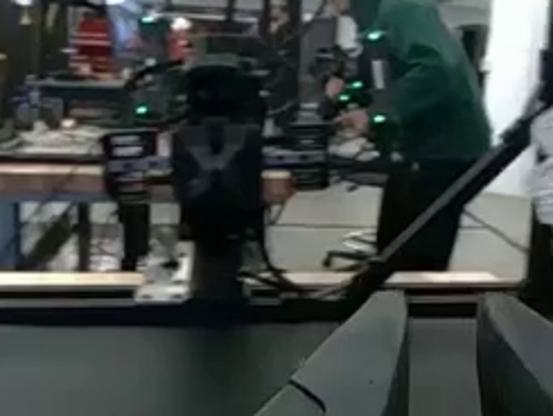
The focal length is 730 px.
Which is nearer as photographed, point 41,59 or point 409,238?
point 409,238

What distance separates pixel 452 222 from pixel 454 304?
0.09 meters

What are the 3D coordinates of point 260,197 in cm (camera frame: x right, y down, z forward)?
(-1.1, -0.8, 59.6)

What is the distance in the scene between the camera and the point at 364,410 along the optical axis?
6.9 centimetres

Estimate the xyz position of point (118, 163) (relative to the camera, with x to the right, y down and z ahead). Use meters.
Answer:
(-0.125, -0.036, 0.618)

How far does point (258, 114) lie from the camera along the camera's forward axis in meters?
0.62

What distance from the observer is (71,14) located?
12.586 ft

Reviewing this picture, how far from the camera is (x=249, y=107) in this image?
62.0 centimetres

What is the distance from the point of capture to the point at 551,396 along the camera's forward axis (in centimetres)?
7.0

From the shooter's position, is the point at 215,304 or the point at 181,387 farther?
the point at 215,304

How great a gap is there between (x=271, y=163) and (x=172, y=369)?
7.83 inches

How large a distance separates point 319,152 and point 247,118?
2.64 inches

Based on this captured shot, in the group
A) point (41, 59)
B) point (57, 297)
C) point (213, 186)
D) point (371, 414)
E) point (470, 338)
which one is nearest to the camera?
point (371, 414)

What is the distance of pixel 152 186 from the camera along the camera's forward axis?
0.62m

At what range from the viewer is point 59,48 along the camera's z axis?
3846 millimetres

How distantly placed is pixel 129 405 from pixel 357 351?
0.54 meters

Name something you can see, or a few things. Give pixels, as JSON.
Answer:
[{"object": "person", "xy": [411, 84]}]

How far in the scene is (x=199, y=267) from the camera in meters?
0.78
